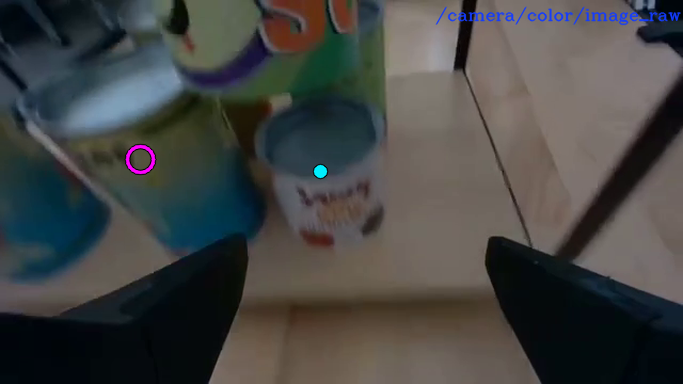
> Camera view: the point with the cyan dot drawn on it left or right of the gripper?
My answer: left.
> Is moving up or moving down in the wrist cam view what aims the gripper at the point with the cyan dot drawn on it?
Up, toward the point with the cyan dot drawn on it.
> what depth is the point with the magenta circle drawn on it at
The depth is 5.4 inches.
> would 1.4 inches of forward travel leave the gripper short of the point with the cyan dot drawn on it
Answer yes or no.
yes
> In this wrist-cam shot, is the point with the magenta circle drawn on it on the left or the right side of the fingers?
That's left.
